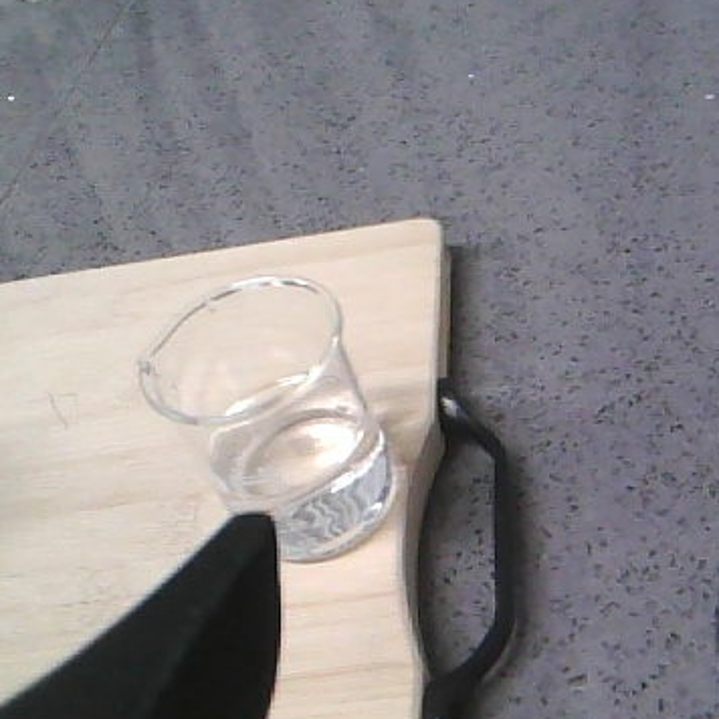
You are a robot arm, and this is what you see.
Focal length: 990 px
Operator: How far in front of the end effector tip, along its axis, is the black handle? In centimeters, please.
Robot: 8.4 cm from the fingertips.
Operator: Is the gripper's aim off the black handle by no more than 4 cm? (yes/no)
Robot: no
